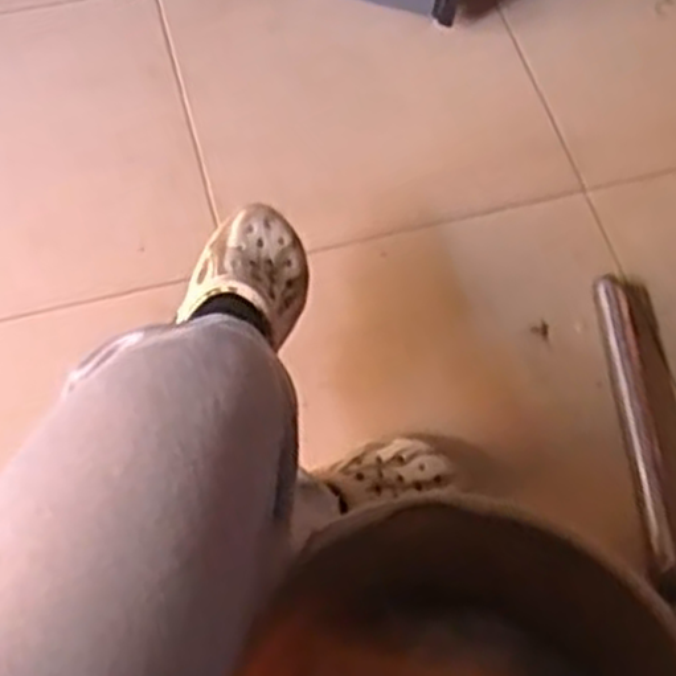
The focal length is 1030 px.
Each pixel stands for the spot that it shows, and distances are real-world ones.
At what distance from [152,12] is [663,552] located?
0.79 m

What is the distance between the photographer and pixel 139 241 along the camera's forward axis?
1085mm

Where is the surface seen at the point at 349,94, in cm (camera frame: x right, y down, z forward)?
(1.3, -28.0, 115.6)

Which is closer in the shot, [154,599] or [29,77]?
[154,599]

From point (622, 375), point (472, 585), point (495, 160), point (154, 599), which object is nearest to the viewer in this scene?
point (154, 599)

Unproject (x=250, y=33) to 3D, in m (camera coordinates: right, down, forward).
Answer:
(-0.104, -0.361, 1.180)

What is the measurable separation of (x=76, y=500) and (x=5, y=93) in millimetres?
835

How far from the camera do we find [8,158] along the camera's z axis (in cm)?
110.2

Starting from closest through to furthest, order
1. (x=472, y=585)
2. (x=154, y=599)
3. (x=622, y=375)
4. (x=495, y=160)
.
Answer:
(x=154, y=599) → (x=472, y=585) → (x=622, y=375) → (x=495, y=160)

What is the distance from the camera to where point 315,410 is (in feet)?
3.24

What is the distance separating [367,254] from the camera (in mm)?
1099

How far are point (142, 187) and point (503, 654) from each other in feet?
2.06

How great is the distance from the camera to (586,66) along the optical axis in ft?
4.00

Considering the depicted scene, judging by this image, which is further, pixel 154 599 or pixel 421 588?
pixel 421 588

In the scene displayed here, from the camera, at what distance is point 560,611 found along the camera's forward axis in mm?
690

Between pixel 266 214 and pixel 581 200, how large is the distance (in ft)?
1.30

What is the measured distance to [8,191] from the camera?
109.3cm

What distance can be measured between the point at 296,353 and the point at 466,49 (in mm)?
457

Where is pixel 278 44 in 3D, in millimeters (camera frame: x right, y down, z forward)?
(-71, -348, 1183)

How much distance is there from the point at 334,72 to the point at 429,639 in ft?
2.22

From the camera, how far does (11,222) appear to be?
42.81 inches

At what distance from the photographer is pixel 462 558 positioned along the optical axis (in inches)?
27.44
